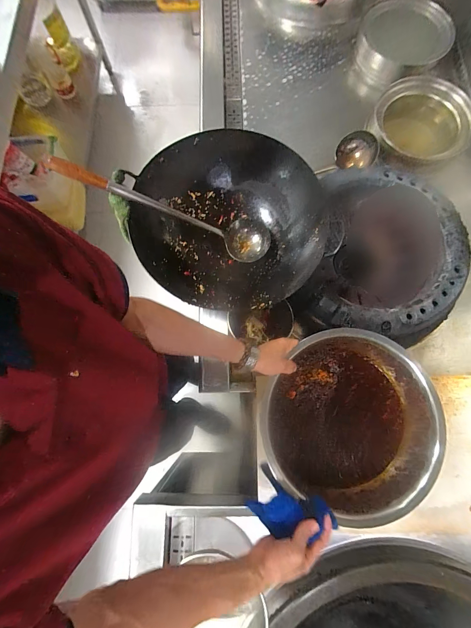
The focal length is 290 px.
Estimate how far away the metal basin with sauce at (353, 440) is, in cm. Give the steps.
Edge pixels: (352, 328), (352, 528)
True size ≈ 43.8 cm
Size in the image = 528 - 328 = 200 px
Distance from the camera = focal length * true size / size in the image = 290 * 43.8 / 200 = 63.5 cm
